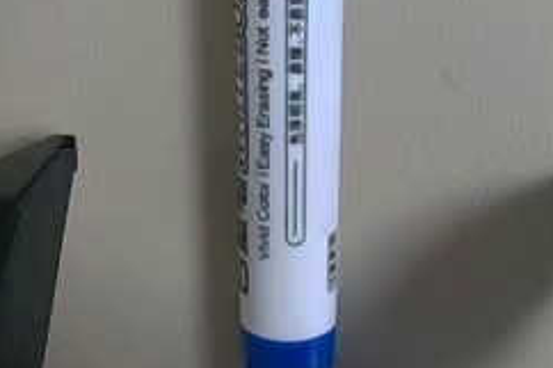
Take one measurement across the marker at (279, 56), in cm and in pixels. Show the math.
Real span: about 1.4 cm
Edge pixels: (238, 56), (341, 56)
Apparent span = 341 - 238 = 103 px
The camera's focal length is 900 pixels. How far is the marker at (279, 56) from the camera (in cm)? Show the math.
Distance from the camera = focal length * real span / apparent span = 900 * 1.4 / 103 = 12.2 cm
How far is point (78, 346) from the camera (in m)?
0.152
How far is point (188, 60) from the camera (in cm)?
13.5
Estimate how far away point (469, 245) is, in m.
0.141
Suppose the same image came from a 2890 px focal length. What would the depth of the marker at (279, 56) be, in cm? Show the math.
Distance from the camera = focal length * real span / apparent span = 2890 * 1.4 / 103 = 39.3 cm
